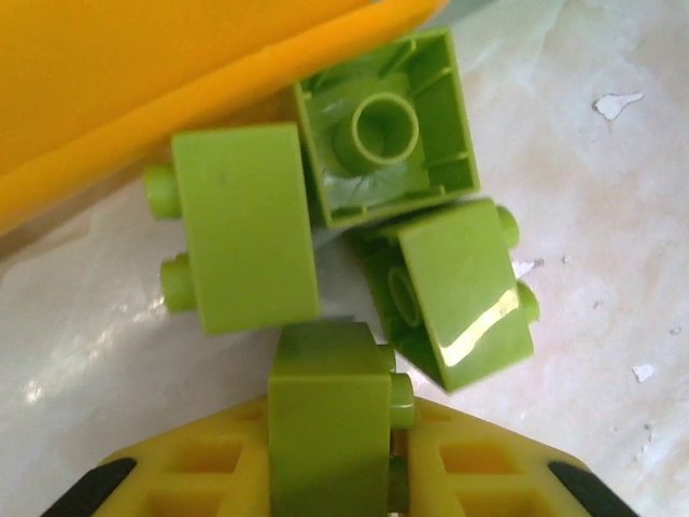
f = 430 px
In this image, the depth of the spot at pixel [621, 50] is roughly 11 centimeters.
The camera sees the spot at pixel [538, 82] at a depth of 11 centimeters.
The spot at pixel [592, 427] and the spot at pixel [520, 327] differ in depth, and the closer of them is the spot at pixel [520, 327].
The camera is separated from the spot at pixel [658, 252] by 12 centimeters.
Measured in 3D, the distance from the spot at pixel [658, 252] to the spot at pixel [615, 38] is 6 centimeters.
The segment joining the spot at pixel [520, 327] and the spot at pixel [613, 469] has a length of 8 centimeters.
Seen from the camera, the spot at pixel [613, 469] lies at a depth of 13 centimeters.
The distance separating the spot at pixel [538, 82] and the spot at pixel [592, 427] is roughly 10 centimeters.
